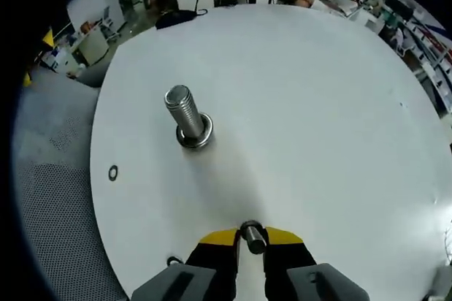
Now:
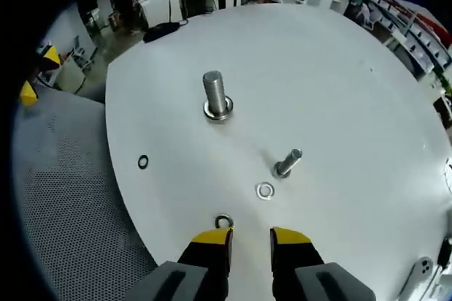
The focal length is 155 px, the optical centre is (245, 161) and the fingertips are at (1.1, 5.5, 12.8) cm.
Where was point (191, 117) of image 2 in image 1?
[168, 134]
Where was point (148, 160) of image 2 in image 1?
[118, 172]
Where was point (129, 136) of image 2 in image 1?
[108, 138]
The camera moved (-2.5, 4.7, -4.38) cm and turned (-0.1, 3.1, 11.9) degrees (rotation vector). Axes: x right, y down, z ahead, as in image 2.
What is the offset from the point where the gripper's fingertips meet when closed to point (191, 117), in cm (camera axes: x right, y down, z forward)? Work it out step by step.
Same point in image 1: (168, 134)
Lens distortion: too large to triangulate
Estimated depth: about 19.3 cm
Right of the camera: about -7.2 cm
Down from the camera: about -5.9 cm
From the fingertips = (right, down, depth) - fingertips = (-7.2, -5.9, 19.3) - (1.1, 5.5, 12.8) = (-8.3, -11.4, 6.5) cm
Between the fingers? no
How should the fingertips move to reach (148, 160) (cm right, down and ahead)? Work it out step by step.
Same point in image 1: (118, 172)
Lens distortion: too large to triangulate
Estimated depth: about 17.3 cm
Right of the camera: about -12.5 cm
Down from the camera: about -0.2 cm
From the fingertips = (right, down, depth) - fingertips = (-12.5, -0.2, 17.3) - (1.1, 5.5, 12.8) = (-13.6, -5.7, 4.5) cm
Between the fingers? no
